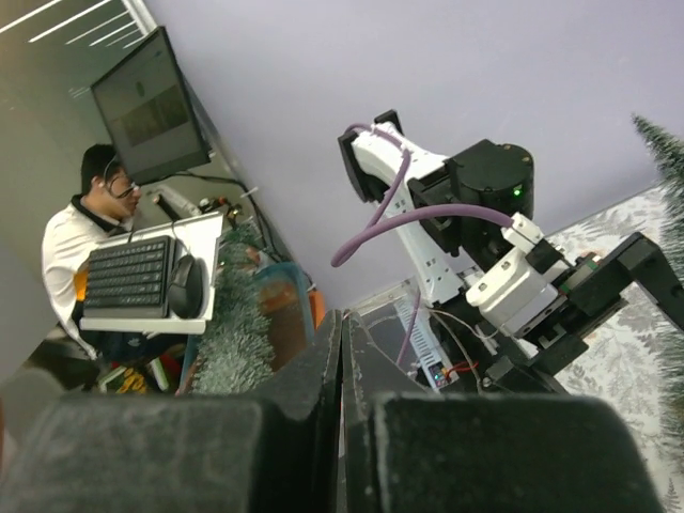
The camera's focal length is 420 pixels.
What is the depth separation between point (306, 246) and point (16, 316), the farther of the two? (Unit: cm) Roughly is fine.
116 cm

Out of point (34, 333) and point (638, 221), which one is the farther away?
Point (34, 333)

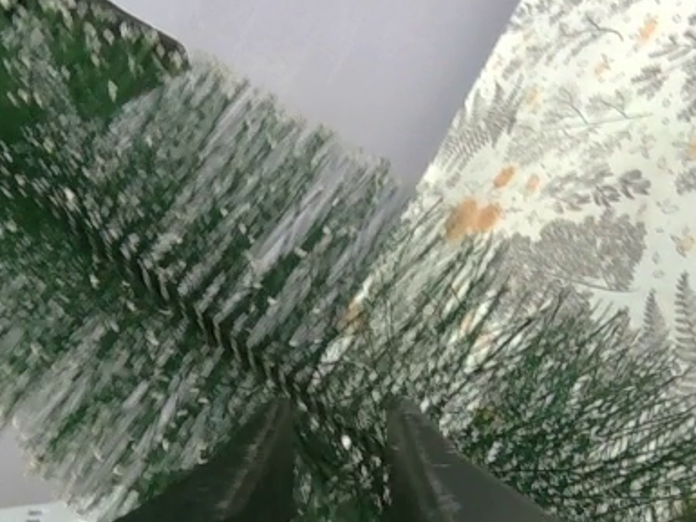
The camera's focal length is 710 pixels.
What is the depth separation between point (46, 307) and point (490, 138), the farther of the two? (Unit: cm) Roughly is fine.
48 cm

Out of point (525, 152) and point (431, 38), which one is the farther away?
Point (431, 38)

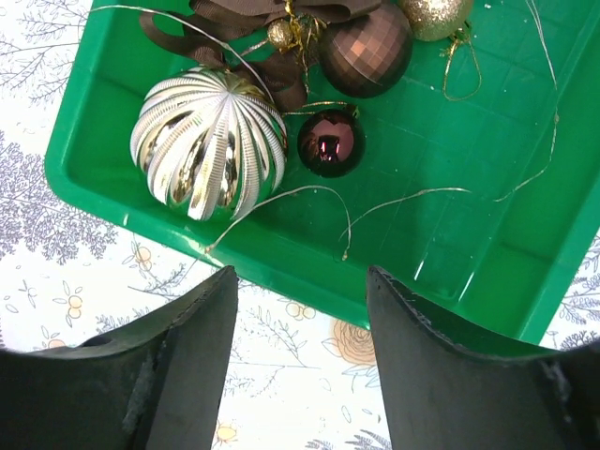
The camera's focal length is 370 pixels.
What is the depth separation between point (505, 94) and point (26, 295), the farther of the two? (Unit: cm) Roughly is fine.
4 cm

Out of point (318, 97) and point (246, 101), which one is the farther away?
Point (318, 97)

